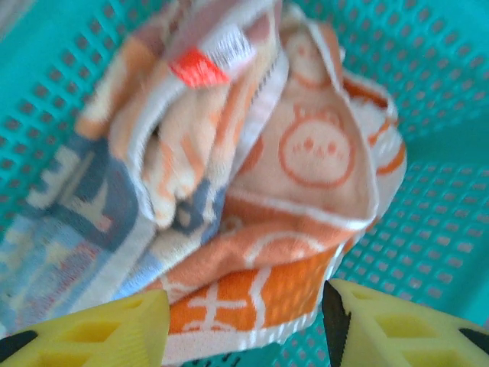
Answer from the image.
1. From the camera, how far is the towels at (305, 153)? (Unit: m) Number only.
0.183
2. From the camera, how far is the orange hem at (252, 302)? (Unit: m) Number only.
0.184
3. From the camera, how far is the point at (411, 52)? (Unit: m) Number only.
0.192
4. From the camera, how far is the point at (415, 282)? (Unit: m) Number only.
0.181
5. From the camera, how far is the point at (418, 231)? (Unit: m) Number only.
0.201
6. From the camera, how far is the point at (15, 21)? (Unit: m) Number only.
0.130
